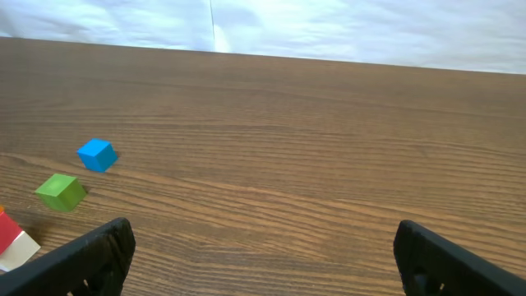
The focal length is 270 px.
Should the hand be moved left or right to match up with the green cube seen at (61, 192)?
Left, I think.
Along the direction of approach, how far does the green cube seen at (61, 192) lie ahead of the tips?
That'd be 13.3 centimetres.
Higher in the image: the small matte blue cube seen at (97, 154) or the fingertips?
In the image, the small matte blue cube seen at (97, 154) appears higher than the fingertips.
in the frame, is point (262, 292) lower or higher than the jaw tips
Point (262, 292) is lower in the frame.
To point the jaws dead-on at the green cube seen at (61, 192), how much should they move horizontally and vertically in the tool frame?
It's 19.8 centimetres left and 8.5 centimetres down.
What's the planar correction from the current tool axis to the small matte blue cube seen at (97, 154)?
You'd move 19.0 centimetres left and 7.4 centimetres down.
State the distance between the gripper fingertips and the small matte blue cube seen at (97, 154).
About 27.7 centimetres.
